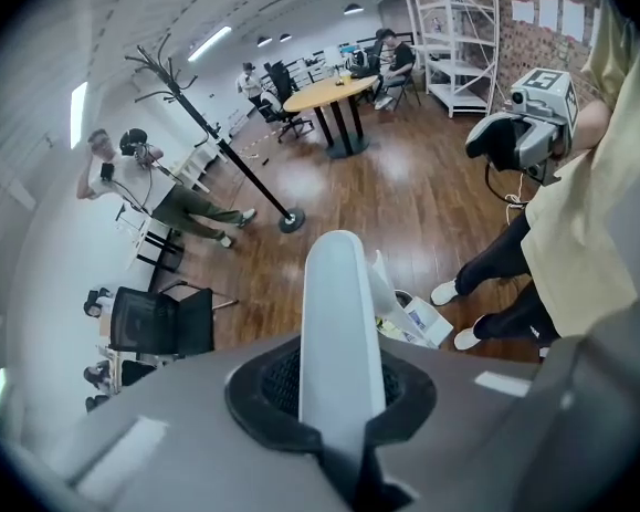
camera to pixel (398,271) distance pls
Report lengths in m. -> 1.108m
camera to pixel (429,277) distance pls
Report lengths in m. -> 1.011m
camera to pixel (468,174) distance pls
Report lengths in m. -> 1.136m
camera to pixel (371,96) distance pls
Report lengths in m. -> 2.006m
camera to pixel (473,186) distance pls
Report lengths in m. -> 1.081m
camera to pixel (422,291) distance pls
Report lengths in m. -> 0.995m
